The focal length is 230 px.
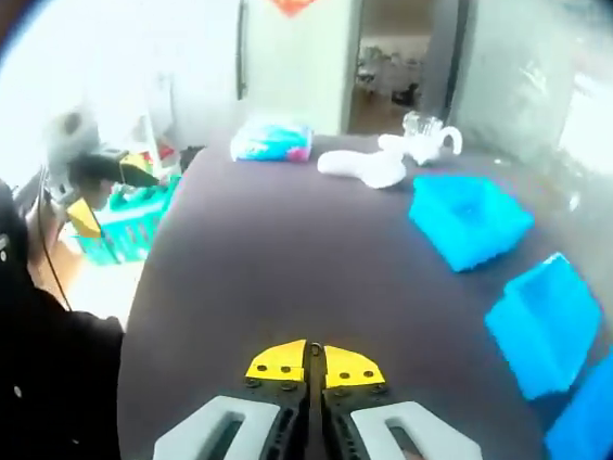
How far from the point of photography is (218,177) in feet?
1.165

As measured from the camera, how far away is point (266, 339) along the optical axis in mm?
163

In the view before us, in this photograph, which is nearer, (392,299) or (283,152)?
(392,299)

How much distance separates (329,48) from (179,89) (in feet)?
3.510

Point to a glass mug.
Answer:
(422, 126)

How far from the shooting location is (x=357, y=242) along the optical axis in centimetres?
24.5

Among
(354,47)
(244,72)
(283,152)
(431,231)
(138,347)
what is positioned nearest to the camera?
(138,347)

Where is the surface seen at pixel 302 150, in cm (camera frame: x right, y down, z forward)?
(-0.8, -13.3, 36.9)

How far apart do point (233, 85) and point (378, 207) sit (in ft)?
4.832

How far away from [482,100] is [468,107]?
6.2cm

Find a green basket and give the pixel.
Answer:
(113, 229)

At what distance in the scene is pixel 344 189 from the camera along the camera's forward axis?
32.6cm

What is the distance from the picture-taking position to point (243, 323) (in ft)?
0.565

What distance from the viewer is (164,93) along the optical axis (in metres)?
1.251

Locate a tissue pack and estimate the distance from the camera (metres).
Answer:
(272, 142), 0.369 metres

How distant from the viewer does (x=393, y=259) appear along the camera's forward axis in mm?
226

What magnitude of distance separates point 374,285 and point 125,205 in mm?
1404

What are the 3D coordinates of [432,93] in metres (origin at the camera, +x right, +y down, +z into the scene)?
(0.379, -0.428, 0.542)

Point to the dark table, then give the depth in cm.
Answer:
[277,271], 21.4 cm

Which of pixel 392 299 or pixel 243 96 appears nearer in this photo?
pixel 392 299

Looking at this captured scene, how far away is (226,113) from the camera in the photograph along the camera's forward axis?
1396 millimetres
